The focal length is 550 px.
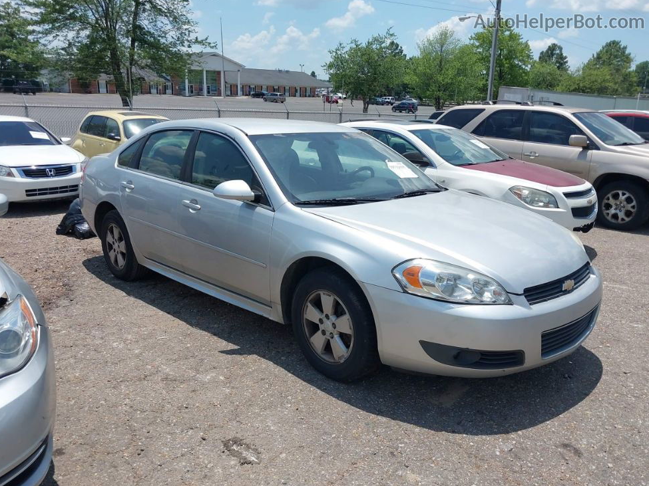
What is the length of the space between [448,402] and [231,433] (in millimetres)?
1307

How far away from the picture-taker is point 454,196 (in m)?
4.37

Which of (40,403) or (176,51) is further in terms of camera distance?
(176,51)

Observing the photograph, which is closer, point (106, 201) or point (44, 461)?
point (44, 461)

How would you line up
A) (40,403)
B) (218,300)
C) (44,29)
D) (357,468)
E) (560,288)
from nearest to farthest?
(40,403) < (357,468) < (560,288) < (218,300) < (44,29)

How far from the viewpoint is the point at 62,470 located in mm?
2708

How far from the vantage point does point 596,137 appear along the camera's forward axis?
856cm

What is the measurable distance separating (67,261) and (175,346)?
2745 mm

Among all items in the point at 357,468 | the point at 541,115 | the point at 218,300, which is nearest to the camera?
the point at 357,468

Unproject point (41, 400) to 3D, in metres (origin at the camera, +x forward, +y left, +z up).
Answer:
(2.13, 1.09, -0.61)

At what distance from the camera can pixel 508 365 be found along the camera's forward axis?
3067 millimetres

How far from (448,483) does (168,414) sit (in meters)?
1.61

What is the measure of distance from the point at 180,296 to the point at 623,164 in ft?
22.3

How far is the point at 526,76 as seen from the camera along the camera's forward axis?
2072 inches

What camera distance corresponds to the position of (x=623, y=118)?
38.6 feet

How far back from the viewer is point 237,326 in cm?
442

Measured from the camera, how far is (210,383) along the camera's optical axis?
11.5ft

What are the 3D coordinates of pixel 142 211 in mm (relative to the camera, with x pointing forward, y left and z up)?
(4810, 1596, 274)

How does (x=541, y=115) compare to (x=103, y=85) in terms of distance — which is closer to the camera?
(x=541, y=115)

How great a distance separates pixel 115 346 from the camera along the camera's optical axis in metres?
4.03

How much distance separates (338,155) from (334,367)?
5.73ft

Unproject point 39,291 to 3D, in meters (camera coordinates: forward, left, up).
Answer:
(5.11, 2.64, -0.45)

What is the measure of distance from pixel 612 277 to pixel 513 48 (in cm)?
4914
